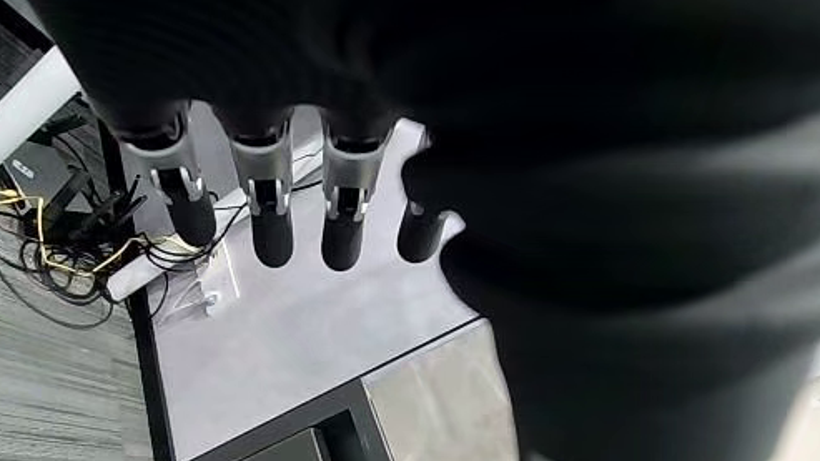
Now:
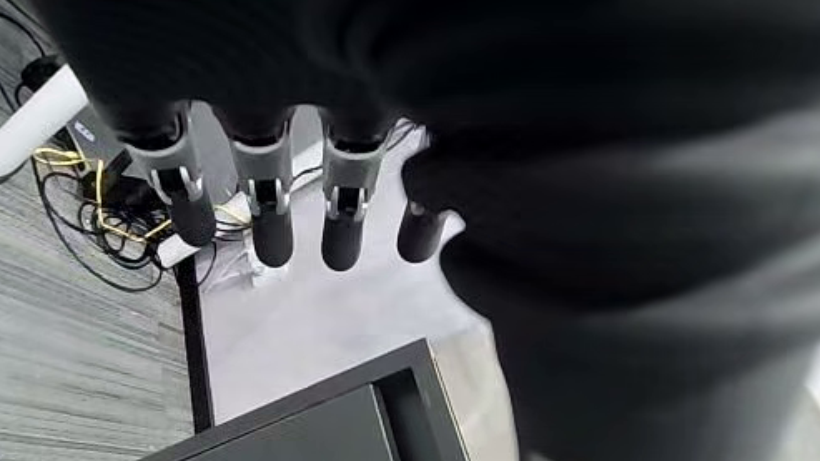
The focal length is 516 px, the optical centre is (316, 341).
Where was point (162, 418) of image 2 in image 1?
[120, 457]
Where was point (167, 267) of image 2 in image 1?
[118, 300]
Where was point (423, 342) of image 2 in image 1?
[358, 381]
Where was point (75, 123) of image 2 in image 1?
[13, 161]
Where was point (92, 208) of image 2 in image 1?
[34, 246]
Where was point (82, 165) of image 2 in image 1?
[22, 203]
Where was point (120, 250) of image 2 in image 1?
[67, 287]
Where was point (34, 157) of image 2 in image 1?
out of view
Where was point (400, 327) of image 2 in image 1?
[356, 348]
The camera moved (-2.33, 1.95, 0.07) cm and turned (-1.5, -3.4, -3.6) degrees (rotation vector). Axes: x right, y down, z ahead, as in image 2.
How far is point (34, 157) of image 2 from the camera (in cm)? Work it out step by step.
Same point in image 1: out of view, so can't triangulate
Depth by eye ≈ 92.3 cm
